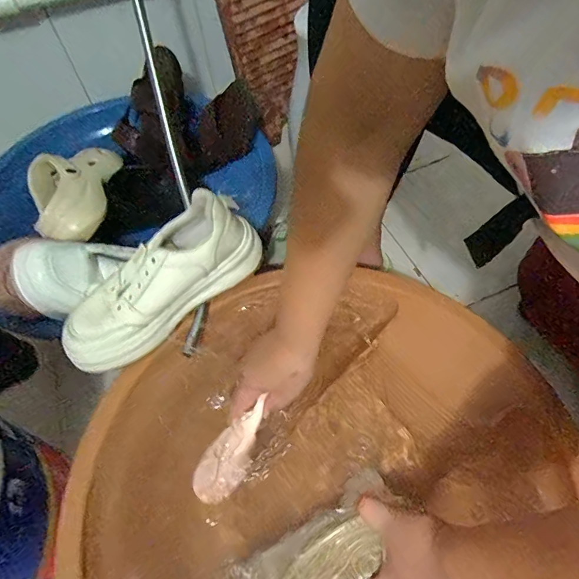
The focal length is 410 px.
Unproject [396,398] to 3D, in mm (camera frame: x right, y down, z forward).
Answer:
(121, 122, 463)

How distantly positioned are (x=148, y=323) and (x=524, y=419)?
1.322 ft

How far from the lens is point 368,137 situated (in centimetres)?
32.2

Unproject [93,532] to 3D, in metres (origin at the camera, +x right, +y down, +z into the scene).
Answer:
(-0.191, 0.237, 0.401)

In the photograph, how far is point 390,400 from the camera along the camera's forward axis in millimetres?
464

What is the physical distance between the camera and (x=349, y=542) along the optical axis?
0.38 metres

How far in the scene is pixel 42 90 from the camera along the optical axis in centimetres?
86.7

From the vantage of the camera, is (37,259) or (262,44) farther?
(262,44)

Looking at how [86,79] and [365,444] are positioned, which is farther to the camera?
[86,79]

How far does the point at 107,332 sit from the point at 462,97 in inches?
15.18

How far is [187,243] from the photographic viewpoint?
1.612 feet

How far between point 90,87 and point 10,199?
0.41 m

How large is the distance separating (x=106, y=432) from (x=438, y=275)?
20.52 inches

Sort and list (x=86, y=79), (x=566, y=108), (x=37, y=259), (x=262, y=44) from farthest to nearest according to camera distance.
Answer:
(x=86, y=79) > (x=262, y=44) > (x=37, y=259) > (x=566, y=108)

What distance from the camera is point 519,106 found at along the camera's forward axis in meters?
0.19

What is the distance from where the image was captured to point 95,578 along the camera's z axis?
15.17 inches

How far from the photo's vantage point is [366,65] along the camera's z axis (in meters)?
0.29

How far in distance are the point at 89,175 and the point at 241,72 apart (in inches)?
12.96

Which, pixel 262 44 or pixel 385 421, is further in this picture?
pixel 262 44

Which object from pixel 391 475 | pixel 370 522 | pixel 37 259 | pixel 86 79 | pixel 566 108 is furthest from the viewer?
pixel 86 79

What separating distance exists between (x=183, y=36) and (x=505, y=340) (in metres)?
0.80

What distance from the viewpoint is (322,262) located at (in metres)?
0.36

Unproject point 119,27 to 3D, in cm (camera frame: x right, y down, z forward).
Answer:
(-36.5, -56.4, 88.5)
